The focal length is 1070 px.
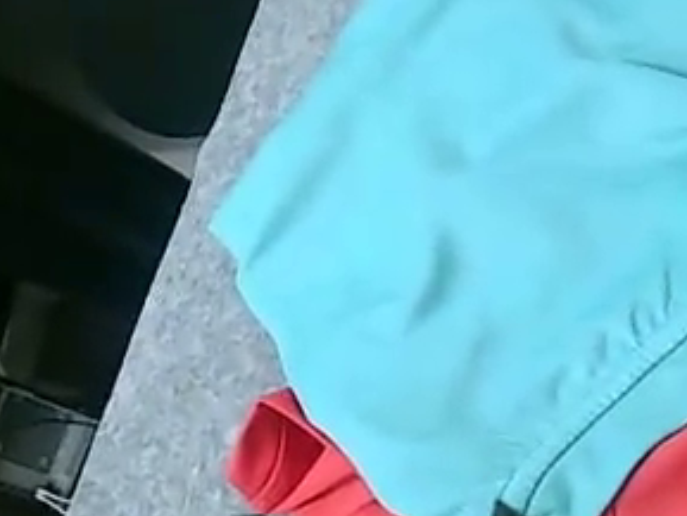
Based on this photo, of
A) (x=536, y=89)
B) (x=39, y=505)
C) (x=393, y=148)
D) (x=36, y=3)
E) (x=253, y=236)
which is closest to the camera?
(x=536, y=89)

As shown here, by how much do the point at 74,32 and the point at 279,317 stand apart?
61.5cm

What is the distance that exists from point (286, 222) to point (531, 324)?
0.438 feet

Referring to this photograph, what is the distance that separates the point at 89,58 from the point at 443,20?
635 mm

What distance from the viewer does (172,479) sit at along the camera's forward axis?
1.541 ft

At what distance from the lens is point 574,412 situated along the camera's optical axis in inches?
12.35

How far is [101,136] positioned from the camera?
115.4 cm

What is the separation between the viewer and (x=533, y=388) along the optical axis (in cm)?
32.3

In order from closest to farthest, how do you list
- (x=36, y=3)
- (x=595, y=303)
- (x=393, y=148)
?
(x=595, y=303)
(x=393, y=148)
(x=36, y=3)

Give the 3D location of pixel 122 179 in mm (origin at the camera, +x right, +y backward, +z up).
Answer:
(-239, -1172, 84)

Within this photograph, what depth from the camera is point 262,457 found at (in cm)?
39.1

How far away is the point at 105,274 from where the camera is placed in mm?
1168

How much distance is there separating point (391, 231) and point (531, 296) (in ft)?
0.208

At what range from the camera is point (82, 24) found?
3.069 feet

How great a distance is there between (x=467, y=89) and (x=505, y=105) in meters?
0.020

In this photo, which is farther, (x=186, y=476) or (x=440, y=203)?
(x=186, y=476)

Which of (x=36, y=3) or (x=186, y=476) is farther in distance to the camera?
(x=36, y=3)

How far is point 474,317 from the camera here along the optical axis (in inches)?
13.52

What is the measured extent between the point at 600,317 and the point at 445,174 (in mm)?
82

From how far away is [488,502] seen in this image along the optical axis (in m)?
0.298

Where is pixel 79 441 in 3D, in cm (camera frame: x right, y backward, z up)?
(-38.7, -154.9, -26.8)

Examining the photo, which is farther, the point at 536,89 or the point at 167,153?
the point at 167,153

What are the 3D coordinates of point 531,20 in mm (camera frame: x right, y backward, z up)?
(64, -376, 80)
